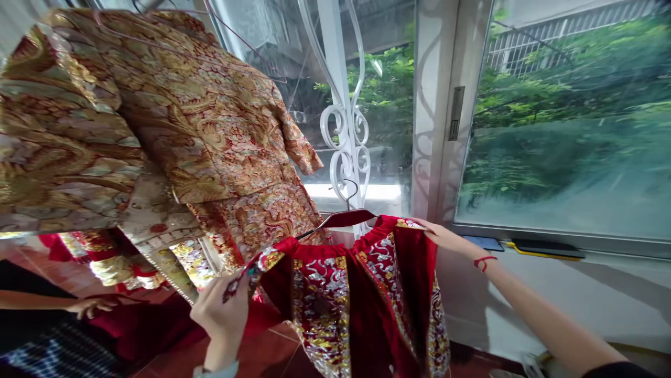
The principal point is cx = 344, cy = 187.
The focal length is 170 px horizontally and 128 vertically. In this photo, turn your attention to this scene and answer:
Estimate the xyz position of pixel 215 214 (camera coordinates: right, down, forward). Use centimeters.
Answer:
(-32.9, 9.2, 42.7)

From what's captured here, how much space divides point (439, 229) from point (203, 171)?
56.6 cm

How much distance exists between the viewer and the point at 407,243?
1.530 feet

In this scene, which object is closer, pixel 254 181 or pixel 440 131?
pixel 254 181

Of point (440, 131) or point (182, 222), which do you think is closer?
point (182, 222)

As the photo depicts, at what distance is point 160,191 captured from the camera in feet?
1.245

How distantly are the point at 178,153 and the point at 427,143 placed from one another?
659 millimetres

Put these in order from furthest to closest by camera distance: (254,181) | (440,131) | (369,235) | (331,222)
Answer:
(440,131) → (254,181) → (369,235) → (331,222)

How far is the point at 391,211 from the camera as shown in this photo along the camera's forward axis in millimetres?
754

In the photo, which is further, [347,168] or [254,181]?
[254,181]

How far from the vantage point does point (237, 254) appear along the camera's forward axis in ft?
1.509

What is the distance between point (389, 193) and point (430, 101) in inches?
34.45

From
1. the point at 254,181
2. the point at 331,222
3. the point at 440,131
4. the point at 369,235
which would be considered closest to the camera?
the point at 331,222

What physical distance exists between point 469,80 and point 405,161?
0.328 metres

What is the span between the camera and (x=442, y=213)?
667 mm

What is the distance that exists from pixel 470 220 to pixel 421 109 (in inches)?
22.44

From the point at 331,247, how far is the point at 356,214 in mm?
106

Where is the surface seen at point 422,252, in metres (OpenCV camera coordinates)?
(0.220, 0.244, 0.473)

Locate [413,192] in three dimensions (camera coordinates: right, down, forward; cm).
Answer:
(27.6, 3.1, 67.4)

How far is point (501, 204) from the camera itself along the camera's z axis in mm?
601

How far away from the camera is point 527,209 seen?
57.8 cm

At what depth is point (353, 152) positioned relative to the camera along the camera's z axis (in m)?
0.360

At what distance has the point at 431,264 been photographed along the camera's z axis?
44.6 centimetres
